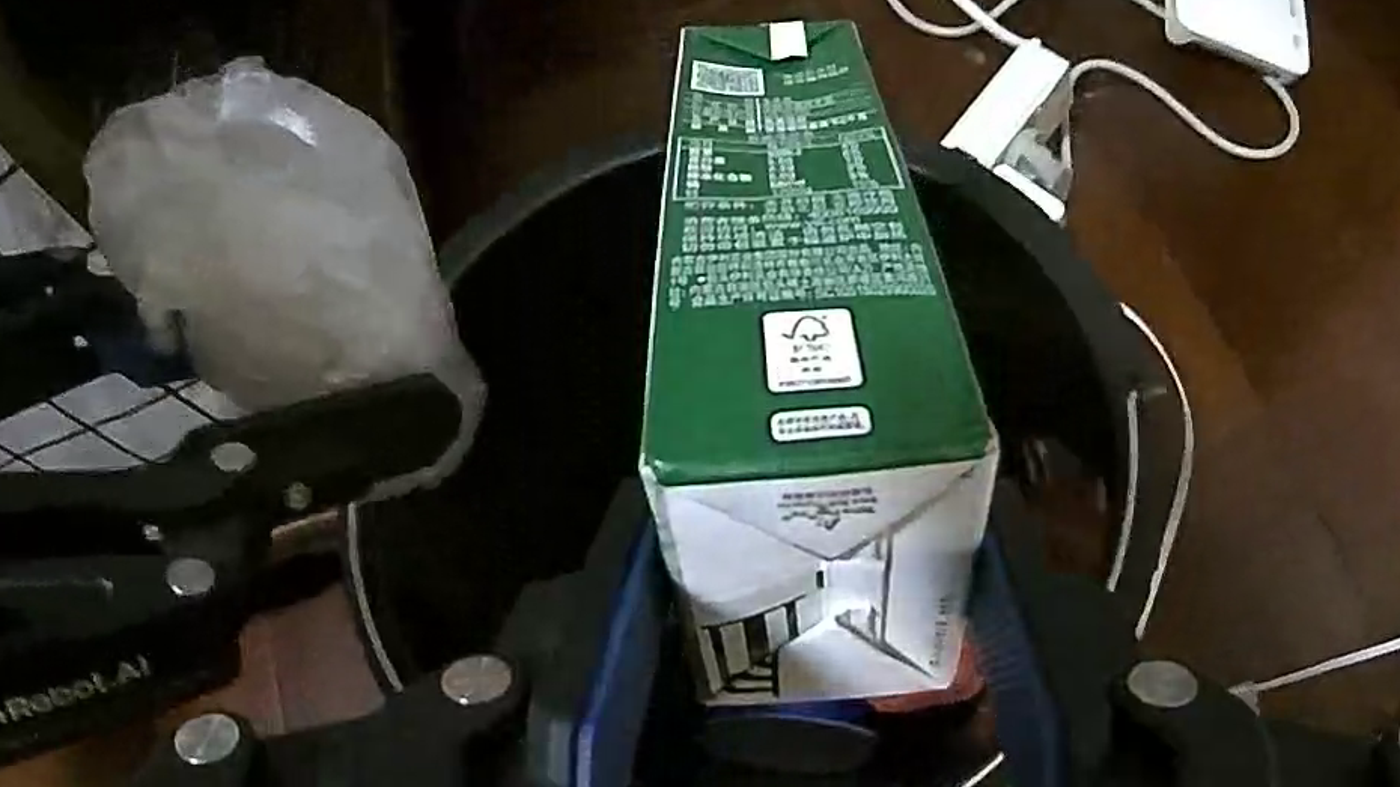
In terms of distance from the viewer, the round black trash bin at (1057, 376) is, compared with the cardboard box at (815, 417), farther.
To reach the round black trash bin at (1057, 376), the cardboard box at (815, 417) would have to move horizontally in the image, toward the right.
